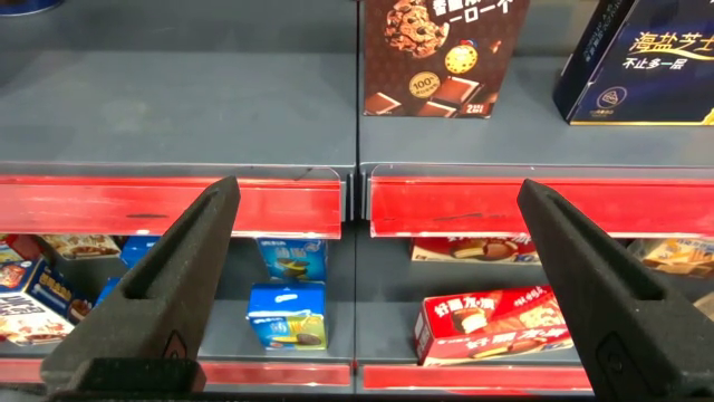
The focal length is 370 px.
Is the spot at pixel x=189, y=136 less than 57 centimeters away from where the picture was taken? Yes.
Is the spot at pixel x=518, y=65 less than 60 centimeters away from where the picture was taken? Yes.
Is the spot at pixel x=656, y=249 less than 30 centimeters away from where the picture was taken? No.
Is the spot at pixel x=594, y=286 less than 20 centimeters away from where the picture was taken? Yes.
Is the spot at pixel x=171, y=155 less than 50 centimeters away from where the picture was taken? Yes.
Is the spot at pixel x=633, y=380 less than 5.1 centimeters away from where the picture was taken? No.
